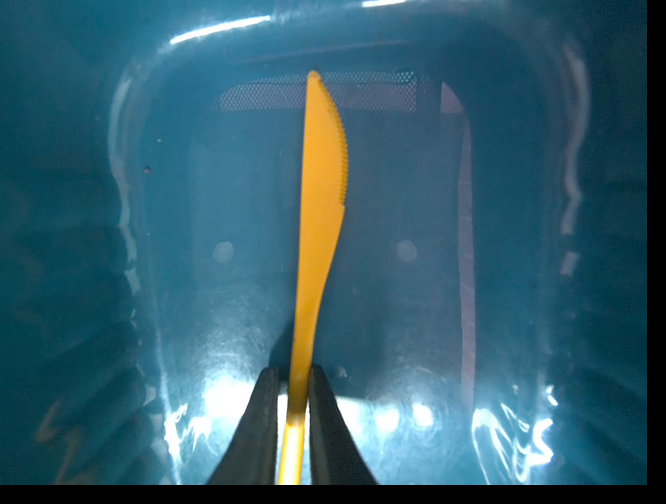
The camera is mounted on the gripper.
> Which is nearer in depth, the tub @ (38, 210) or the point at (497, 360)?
the tub @ (38, 210)
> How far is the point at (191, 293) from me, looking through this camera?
approximately 9 cm
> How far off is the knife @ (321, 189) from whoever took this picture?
approximately 8 cm
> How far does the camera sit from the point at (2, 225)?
approximately 5 cm
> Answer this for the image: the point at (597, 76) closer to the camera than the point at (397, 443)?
yes
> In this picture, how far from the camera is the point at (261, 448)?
approximately 6 cm
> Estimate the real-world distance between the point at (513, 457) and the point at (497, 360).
approximately 3 cm
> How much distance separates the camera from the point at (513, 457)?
approximately 10 cm
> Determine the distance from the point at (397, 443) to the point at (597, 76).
approximately 11 cm
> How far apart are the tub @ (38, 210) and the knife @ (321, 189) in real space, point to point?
approximately 7 cm
